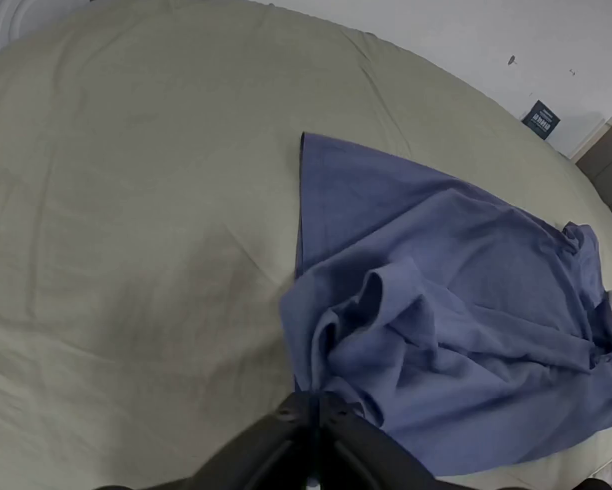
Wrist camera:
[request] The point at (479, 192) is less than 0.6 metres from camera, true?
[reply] yes
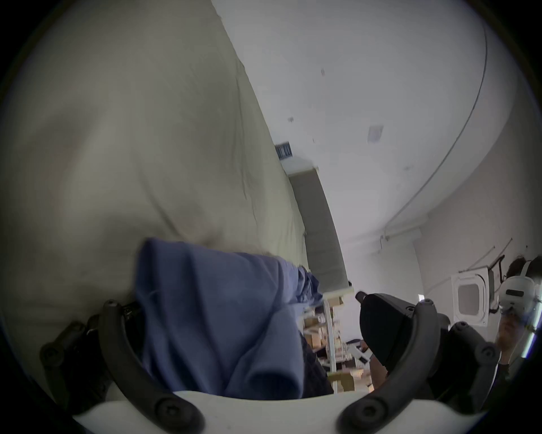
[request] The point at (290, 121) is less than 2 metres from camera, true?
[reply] yes
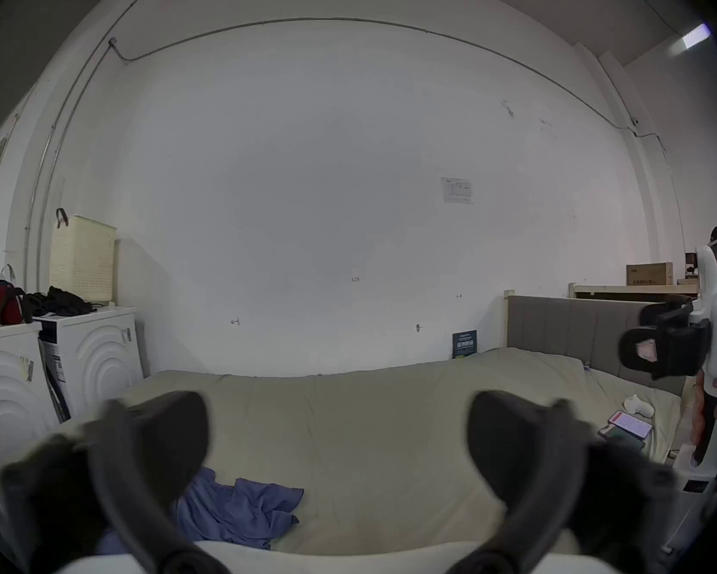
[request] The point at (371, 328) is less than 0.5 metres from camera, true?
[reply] no
